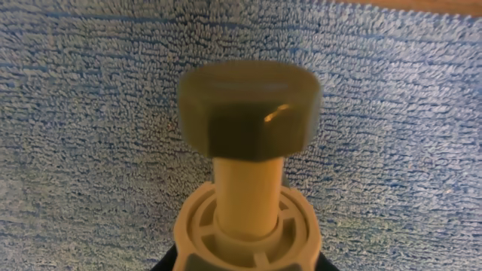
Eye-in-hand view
1. Lateral offset direction of the blue cloth at (102, 170) relative to the TCP: left or right?
(a) right (b) left
(b)
2. Give the depth of the blue cloth at (102, 170) relative to the camera.
(a) 66 mm (b) 194 mm (c) 113 mm (d) 332 mm
(c)
3. camera view, up or down, to get the fingers pointed at the blue cloth at (102, 170)
(a) down (b) up
(b)
